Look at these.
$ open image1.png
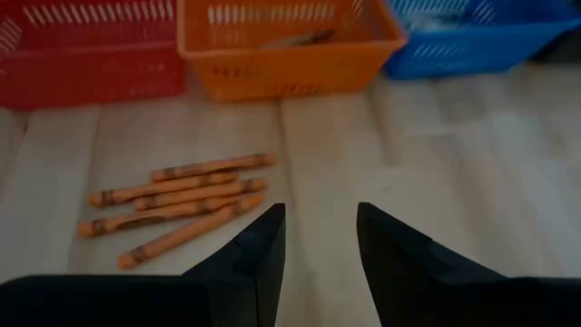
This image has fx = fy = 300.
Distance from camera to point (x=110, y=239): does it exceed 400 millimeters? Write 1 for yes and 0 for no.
0
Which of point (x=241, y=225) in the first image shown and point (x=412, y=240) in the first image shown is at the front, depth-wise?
point (x=412, y=240) in the first image shown
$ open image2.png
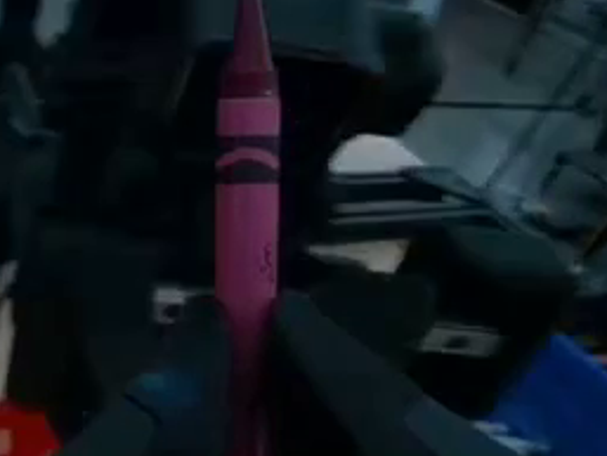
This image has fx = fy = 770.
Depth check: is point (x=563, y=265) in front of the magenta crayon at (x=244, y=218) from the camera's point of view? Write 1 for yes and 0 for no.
0
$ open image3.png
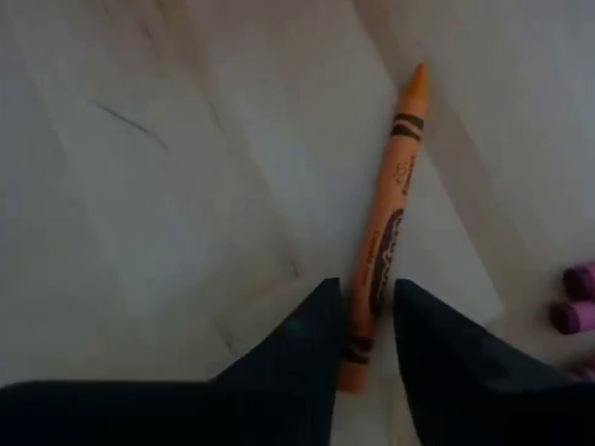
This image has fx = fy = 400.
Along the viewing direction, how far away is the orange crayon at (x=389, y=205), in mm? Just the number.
102
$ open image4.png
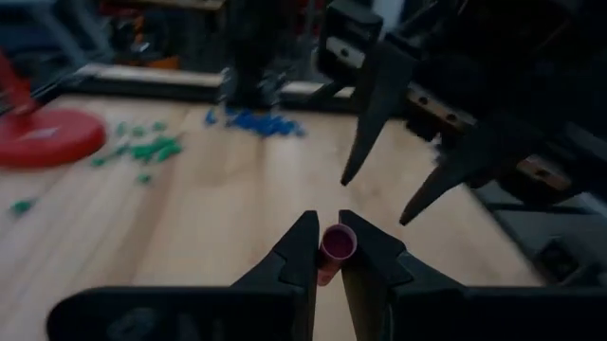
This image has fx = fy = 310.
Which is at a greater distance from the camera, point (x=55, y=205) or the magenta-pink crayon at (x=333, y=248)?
point (x=55, y=205)
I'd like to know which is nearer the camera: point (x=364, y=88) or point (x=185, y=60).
point (x=364, y=88)
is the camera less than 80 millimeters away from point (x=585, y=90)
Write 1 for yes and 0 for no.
0
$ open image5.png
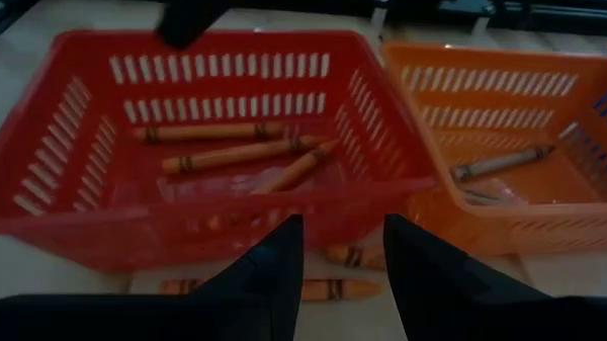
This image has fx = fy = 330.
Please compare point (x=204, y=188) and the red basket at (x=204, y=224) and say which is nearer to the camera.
red basket at (x=204, y=224)
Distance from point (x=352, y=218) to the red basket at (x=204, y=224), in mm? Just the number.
59
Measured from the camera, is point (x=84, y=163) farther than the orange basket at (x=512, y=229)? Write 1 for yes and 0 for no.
1
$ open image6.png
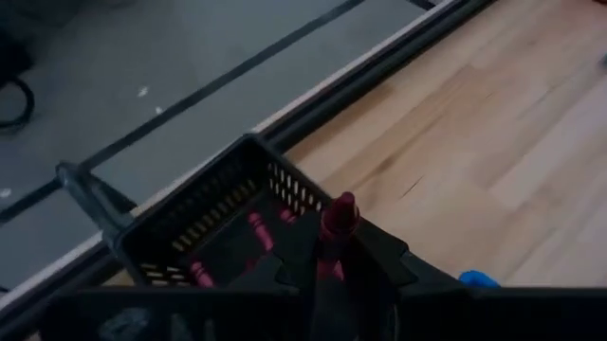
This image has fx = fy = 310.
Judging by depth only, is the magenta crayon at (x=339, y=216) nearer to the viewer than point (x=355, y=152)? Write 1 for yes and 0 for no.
1
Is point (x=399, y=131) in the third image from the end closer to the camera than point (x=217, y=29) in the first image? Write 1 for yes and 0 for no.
0
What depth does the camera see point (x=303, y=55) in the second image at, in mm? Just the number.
170
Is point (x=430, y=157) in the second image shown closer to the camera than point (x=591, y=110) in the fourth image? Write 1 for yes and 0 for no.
0
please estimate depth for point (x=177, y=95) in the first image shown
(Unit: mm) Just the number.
232
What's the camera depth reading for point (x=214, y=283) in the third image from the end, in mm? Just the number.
302
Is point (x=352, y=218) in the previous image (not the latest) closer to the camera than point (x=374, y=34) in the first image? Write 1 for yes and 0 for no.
1
